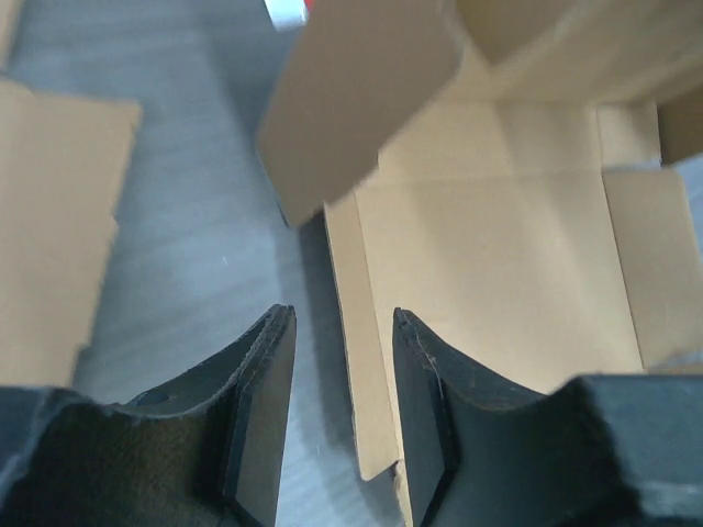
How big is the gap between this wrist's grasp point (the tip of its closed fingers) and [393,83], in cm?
8.5

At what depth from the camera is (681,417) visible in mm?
33

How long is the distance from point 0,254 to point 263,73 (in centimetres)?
17.5

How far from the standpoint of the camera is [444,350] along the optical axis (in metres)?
0.102

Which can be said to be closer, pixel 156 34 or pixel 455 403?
pixel 455 403

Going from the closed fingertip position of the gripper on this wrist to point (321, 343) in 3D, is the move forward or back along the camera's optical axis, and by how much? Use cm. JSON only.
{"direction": "forward", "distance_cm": 12.0}

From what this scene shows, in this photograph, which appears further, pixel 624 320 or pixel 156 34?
pixel 624 320

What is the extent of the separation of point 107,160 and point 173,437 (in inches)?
8.88

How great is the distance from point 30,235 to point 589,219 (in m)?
0.404

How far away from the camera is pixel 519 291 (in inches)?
13.24

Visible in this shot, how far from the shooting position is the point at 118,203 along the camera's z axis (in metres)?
0.230

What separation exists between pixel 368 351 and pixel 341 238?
0.226 feet

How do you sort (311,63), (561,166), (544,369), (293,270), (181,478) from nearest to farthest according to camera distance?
1. (181,478)
2. (311,63)
3. (293,270)
4. (544,369)
5. (561,166)

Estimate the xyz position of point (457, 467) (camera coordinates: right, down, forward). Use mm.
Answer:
(16, 30, 64)

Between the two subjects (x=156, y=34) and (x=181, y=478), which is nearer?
(x=181, y=478)

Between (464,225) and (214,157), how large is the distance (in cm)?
18.0

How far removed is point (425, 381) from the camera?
8.5 cm

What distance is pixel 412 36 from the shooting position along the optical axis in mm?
137

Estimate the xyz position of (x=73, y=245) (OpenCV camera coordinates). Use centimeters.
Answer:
(-14.3, -1.0, 21.9)

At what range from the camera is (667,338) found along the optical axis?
1.340 ft

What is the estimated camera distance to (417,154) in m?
0.303

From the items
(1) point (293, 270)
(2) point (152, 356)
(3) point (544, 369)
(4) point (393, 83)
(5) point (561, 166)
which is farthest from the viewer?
(5) point (561, 166)

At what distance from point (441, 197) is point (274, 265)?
0.435ft

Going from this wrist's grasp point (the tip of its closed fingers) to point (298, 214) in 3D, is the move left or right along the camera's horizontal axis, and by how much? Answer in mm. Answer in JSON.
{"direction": "left", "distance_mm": 28}

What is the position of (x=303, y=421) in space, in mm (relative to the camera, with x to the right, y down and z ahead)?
(-30, 94, 260)

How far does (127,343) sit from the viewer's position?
225mm

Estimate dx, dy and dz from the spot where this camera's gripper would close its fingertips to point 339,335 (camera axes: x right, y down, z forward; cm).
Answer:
(-0.5, 2.6, 12.6)
